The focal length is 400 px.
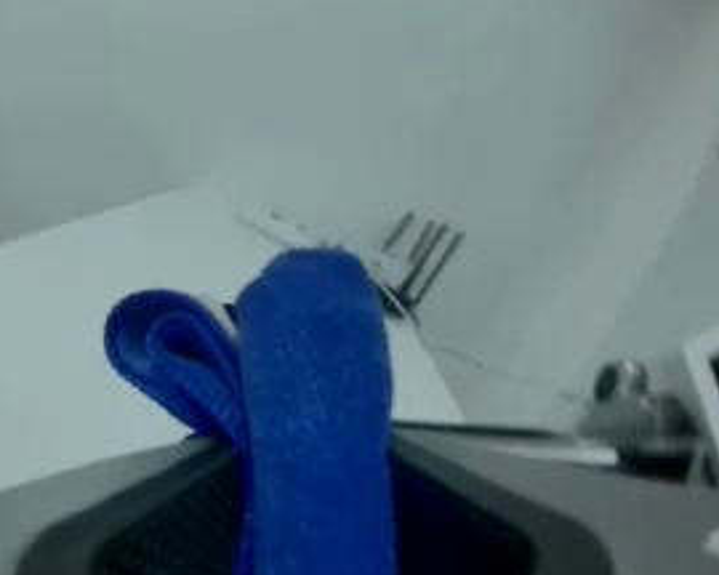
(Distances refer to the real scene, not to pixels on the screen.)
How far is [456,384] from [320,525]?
1193 millimetres

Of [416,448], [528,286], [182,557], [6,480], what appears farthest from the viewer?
[528,286]

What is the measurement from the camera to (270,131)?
0.930 metres

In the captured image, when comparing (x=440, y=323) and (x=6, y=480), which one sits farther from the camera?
(x=440, y=323)

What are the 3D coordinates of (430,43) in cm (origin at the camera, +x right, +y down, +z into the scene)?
(19.6, -60.6, 90.9)

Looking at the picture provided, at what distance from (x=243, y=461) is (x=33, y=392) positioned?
0.701 feet

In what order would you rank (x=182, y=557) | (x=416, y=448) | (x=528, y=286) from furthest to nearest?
(x=528, y=286) > (x=416, y=448) > (x=182, y=557)

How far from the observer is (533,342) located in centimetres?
118.9

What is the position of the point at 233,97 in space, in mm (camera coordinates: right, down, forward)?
(-303, -470, 883)

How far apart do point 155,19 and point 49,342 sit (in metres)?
0.920

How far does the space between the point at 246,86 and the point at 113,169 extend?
41.4 cm

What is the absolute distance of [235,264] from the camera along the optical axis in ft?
2.025

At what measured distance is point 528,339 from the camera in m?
1.249

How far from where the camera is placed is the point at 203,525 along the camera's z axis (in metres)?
0.086

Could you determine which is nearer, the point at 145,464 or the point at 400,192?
the point at 145,464

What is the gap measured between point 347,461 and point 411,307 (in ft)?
2.527

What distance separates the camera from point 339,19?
0.856 metres

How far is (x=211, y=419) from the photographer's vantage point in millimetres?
105

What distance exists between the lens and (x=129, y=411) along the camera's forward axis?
0.256 m

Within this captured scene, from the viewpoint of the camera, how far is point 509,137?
1024mm

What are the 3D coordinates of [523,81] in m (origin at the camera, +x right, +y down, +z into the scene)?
(0.454, -0.536, 0.974)

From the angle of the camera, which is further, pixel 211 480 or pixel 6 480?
pixel 6 480

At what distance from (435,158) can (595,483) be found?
1.023 m
